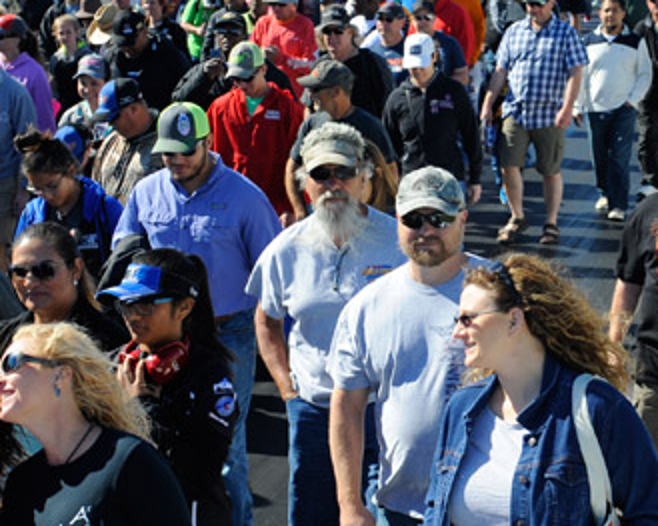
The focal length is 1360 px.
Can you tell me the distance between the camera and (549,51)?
10.7 metres

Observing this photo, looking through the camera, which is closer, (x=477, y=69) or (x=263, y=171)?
(x=263, y=171)

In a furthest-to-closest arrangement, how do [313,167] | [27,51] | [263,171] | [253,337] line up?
[27,51] → [263,171] → [253,337] → [313,167]

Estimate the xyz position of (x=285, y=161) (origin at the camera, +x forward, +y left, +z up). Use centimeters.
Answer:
(830, 27, 62)

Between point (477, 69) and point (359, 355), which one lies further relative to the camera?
point (477, 69)

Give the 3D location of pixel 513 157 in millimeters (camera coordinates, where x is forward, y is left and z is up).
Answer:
(11243, -1512, 871)

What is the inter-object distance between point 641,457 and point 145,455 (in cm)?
124

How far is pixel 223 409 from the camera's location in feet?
14.1

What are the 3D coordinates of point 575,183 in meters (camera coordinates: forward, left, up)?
(13.70, -2.46, 0.80)

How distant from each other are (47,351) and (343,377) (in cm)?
123

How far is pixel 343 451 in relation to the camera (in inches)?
174

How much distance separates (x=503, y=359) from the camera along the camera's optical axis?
11.2ft

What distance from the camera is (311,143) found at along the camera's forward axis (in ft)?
17.1

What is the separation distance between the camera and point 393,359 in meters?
4.27

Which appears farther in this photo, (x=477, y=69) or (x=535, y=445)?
(x=477, y=69)

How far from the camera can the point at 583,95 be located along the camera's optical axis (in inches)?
452

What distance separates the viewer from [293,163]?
7.31 meters

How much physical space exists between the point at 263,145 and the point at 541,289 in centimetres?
496

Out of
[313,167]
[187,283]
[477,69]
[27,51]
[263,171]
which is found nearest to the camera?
[187,283]

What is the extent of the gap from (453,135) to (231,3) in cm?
561

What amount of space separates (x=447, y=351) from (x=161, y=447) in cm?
94

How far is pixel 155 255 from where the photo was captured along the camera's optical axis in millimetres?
4362

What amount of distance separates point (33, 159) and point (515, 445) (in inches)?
141
